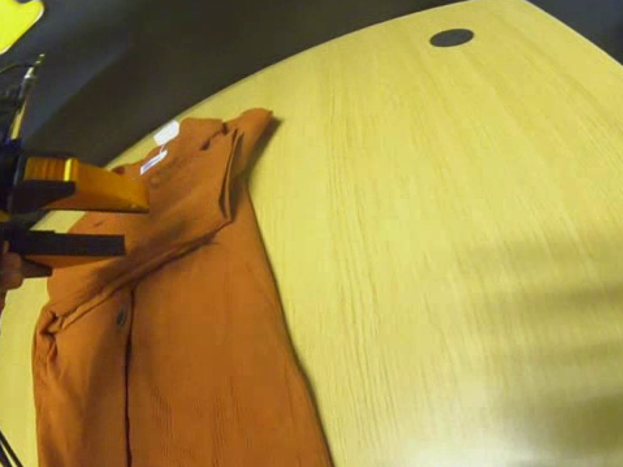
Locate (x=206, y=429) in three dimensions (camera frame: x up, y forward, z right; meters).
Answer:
(-0.166, 0.287, -0.090)

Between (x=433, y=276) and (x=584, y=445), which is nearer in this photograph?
(x=584, y=445)

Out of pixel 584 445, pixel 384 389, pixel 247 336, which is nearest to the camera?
pixel 584 445

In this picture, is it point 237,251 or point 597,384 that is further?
point 237,251

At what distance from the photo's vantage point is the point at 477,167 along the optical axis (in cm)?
31.1

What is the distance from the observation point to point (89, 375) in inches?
16.36

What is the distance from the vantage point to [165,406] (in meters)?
0.323

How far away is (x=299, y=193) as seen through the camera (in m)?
0.402

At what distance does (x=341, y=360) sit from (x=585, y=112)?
30.8 centimetres

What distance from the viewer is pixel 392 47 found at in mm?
513

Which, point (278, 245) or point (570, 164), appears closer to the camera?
point (570, 164)

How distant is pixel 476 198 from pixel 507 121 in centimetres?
10.1

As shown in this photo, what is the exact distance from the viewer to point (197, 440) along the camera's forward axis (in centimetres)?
28.6

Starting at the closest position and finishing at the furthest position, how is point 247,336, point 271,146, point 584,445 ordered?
1. point 584,445
2. point 247,336
3. point 271,146

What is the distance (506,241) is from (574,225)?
0.049 metres

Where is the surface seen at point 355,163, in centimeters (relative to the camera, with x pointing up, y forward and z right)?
(7.6, 38.8, 3.9)

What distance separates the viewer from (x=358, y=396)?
25.0cm

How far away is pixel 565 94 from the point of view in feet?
1.032

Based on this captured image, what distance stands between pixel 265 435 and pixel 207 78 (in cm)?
62.2

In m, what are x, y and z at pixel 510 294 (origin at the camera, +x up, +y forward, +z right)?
(-0.040, 0.236, 0.123)

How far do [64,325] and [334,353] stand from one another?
17.48 inches

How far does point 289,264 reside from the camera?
0.352 metres

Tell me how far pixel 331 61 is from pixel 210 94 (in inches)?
9.44
